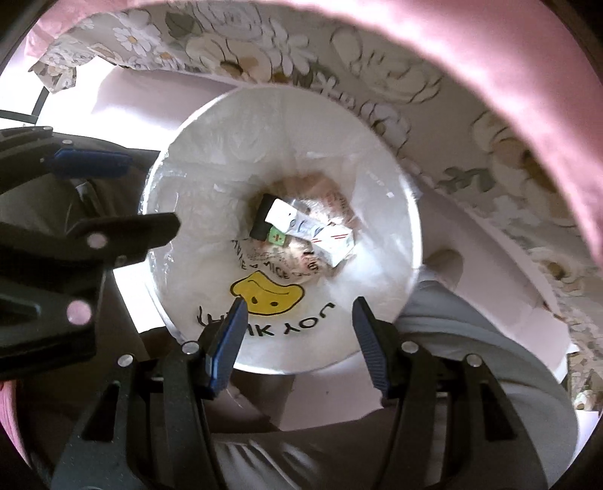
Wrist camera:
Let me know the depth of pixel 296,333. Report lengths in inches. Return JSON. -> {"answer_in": 9.3}
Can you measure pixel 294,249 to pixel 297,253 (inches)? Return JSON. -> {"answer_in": 0.5}
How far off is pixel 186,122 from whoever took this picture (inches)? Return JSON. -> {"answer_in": 6.8}
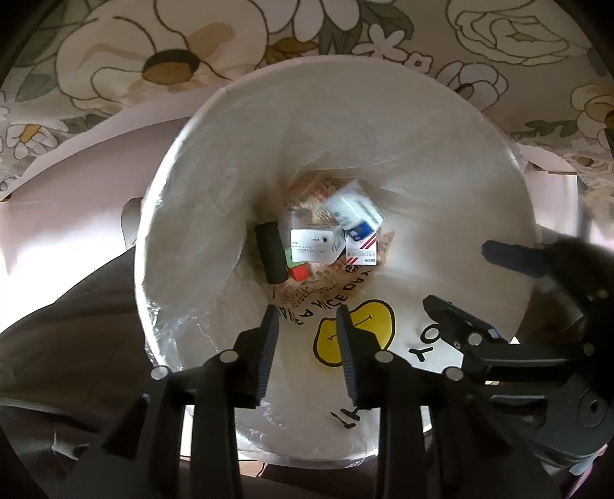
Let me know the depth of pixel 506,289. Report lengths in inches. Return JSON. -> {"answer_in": 5.6}
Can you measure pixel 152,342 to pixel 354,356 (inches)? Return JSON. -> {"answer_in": 3.4}
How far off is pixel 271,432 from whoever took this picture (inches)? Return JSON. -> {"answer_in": 4.5}
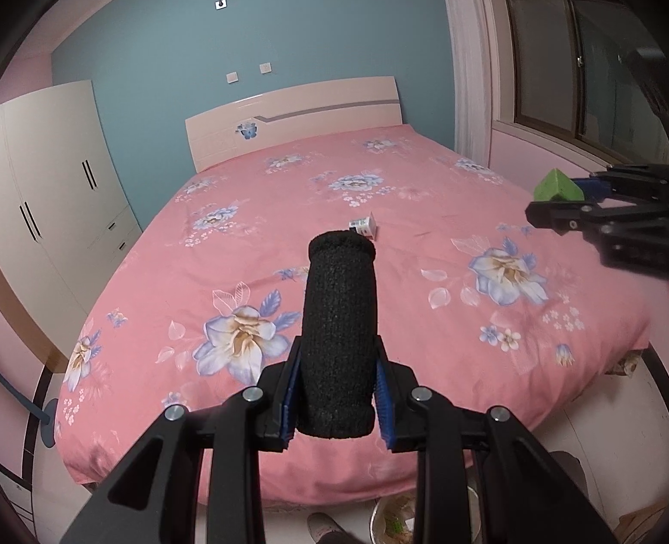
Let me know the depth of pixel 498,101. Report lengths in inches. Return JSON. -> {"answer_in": 55.4}
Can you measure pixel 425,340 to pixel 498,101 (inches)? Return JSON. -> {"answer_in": 80.8}
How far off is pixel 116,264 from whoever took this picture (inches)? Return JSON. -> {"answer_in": 68.7}
